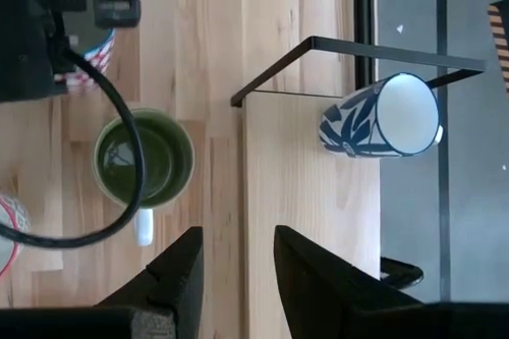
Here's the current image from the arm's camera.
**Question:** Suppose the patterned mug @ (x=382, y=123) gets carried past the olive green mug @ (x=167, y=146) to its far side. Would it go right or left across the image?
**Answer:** left

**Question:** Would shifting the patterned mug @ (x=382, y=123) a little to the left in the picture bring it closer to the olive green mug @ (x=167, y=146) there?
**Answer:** yes

